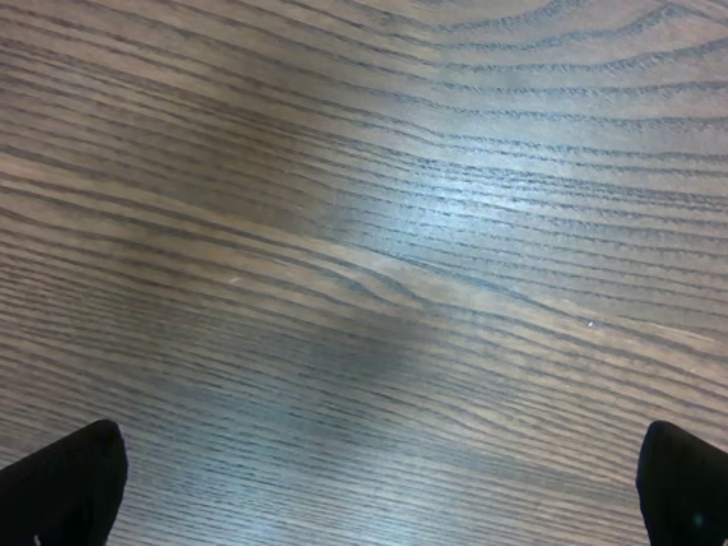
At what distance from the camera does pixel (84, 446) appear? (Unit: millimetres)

Around 81 mm.

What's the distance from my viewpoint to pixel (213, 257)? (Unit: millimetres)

Around 193 mm.

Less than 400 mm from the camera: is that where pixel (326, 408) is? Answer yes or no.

Yes.

